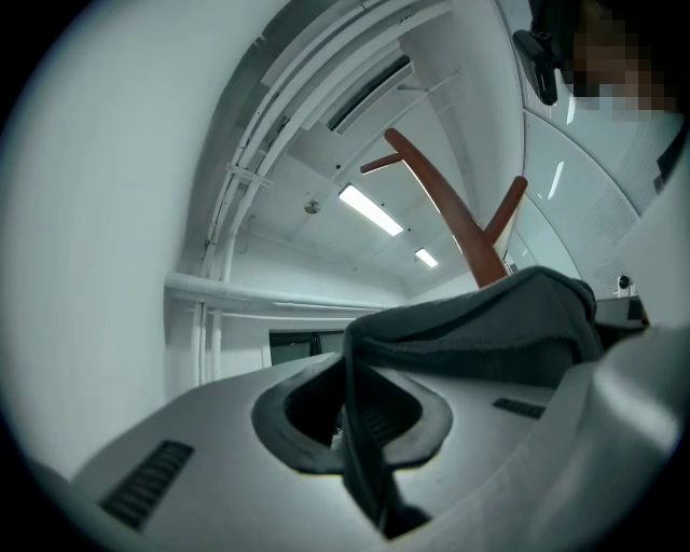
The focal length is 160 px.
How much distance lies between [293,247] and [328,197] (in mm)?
917

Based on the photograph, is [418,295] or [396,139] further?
[418,295]

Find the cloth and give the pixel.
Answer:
(474, 329)

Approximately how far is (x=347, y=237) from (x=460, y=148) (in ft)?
7.41

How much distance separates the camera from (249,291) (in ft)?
4.39

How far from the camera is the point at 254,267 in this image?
5.993 ft

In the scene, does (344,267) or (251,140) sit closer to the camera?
(251,140)

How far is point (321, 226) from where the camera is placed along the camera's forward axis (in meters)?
2.44

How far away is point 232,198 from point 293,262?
4.119 feet

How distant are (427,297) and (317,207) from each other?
380.6 centimetres

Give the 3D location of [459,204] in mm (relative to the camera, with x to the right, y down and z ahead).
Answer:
(124, -76, 144)

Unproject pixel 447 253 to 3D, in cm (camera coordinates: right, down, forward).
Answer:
(285.9, -59.9, 398.9)

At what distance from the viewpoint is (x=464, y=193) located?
7.736 feet

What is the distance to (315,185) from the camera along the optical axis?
184.9cm

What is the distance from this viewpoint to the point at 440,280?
402.4cm

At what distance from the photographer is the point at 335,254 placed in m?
3.10

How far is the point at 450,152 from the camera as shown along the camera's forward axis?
1.67m

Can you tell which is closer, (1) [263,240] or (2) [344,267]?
(1) [263,240]
